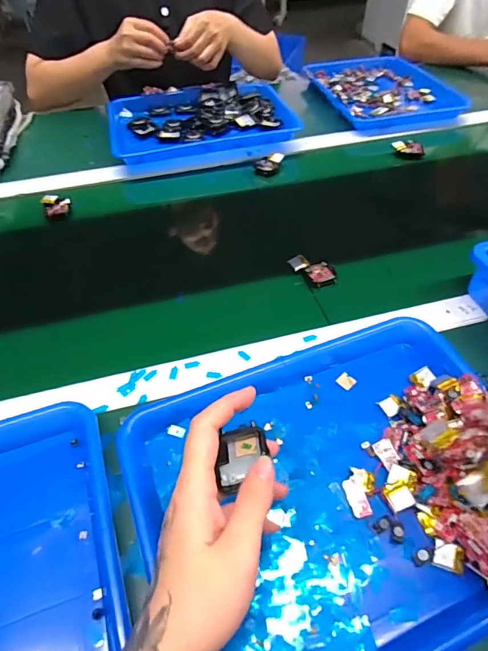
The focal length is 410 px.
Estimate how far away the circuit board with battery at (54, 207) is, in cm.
63.3
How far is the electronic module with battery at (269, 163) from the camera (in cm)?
70.1
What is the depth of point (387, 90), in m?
0.854
